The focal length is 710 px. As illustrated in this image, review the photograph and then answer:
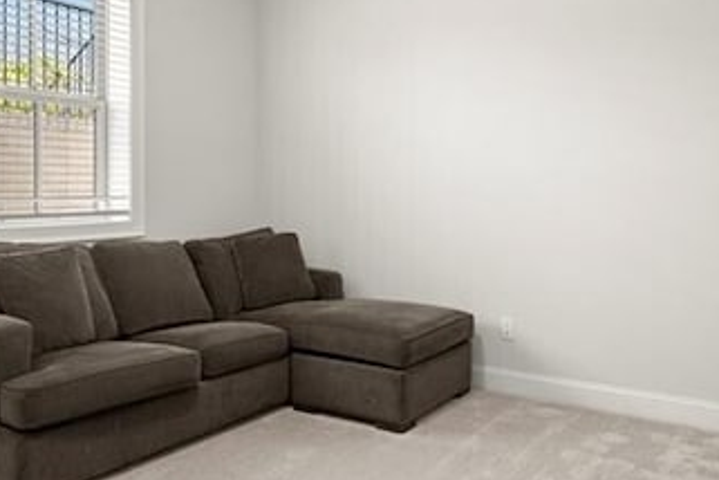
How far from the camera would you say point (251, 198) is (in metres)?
4.93

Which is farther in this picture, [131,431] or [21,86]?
[21,86]

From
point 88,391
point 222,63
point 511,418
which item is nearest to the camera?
point 88,391

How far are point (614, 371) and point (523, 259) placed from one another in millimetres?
723

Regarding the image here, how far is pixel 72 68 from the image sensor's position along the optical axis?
3794 millimetres

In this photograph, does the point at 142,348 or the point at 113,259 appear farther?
the point at 113,259

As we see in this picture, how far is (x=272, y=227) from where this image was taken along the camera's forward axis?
4943mm

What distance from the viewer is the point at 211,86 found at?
454cm

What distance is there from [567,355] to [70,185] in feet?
9.17

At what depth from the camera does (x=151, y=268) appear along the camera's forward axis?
12.0 feet

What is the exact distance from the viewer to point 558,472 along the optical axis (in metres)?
2.84

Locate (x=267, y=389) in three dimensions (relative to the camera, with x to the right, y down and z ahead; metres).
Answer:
(-0.45, 0.73, 3.56)

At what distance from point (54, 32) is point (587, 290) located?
308 centimetres

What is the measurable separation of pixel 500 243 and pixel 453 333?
1.95 feet

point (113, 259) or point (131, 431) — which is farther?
point (113, 259)

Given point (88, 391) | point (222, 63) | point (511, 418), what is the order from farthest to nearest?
1. point (222, 63)
2. point (511, 418)
3. point (88, 391)

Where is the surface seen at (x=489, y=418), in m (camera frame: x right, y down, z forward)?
(0.63, 0.86, 3.51)

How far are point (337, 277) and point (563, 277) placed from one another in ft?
4.50

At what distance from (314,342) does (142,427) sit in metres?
1.00

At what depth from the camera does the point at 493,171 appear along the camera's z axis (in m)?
3.91

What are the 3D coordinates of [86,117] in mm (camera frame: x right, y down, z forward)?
(-1507, -679, 3904)

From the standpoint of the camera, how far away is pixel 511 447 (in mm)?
3113

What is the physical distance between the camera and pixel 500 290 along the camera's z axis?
395 centimetres
